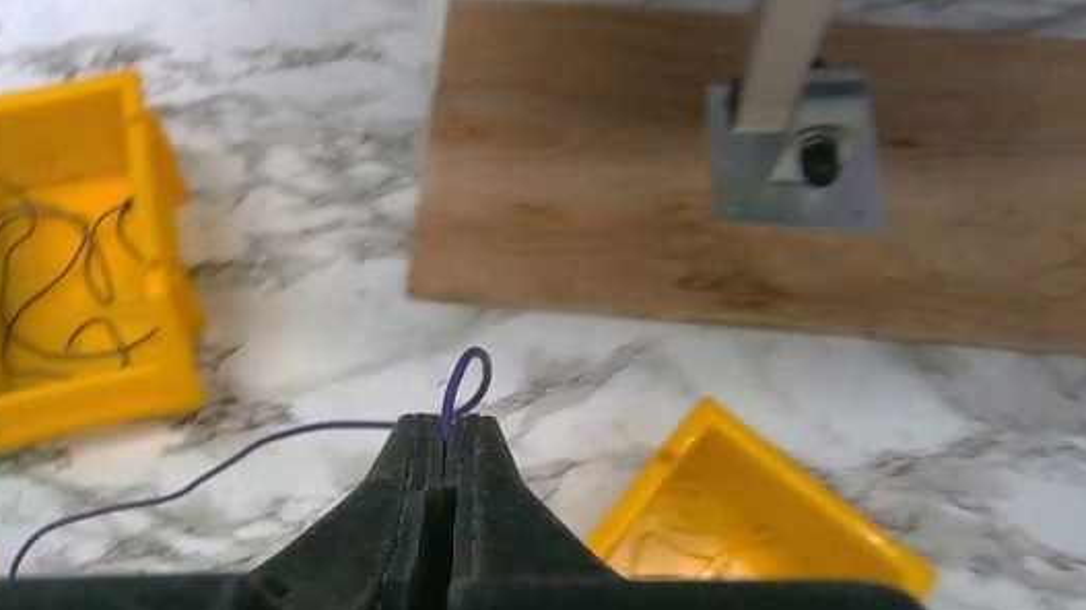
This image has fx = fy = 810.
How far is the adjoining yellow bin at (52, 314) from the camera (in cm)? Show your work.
Actual span ≈ 18.0 cm
Opposite edges: (13, 96), (74, 429)
Apparent span = sqrt((74 - 13)^2 + (429 - 96)^2) = 339 px
Distance from the camera = focal length * actual span / apparent span = 810 * 18.0 / 339 = 43.0 cm
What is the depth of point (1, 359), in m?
0.42
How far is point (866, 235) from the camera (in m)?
0.47
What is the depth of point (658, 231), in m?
0.47
